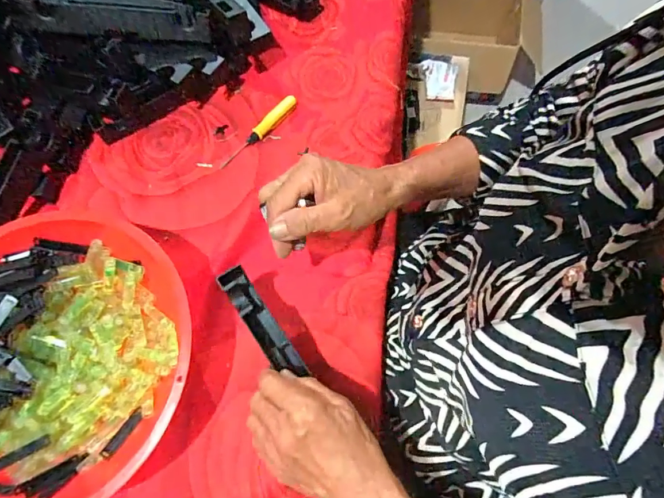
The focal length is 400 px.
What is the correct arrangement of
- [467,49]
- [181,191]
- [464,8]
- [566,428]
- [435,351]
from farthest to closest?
[464,8] > [467,49] > [181,191] > [435,351] > [566,428]

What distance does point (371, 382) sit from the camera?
1.219ft

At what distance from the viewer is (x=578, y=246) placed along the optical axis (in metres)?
0.21

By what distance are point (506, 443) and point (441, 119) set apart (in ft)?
2.57

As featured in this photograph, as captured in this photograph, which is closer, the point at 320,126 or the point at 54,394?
the point at 54,394

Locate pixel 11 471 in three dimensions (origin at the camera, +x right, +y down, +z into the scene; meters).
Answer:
(-0.259, 0.180, 0.320)

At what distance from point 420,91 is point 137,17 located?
597 mm

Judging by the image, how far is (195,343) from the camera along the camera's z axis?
39.3cm

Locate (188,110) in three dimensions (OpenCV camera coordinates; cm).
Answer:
(-17.7, -17.2, 49.9)

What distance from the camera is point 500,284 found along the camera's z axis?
252 mm

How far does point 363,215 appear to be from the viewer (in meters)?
0.31

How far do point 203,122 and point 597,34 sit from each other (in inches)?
79.70

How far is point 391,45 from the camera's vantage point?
53.7 centimetres

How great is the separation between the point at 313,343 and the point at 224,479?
0.14 m

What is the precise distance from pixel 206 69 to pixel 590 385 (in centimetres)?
46.7

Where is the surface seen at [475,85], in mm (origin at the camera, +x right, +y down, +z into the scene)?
(357, -407, 1015)

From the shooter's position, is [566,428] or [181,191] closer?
[566,428]

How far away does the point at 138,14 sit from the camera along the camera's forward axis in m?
0.45

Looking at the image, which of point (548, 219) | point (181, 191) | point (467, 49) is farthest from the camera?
point (467, 49)

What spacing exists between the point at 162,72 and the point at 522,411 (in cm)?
47.9

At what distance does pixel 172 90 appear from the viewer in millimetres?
471

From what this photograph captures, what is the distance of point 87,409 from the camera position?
349 millimetres

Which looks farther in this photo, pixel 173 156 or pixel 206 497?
pixel 173 156
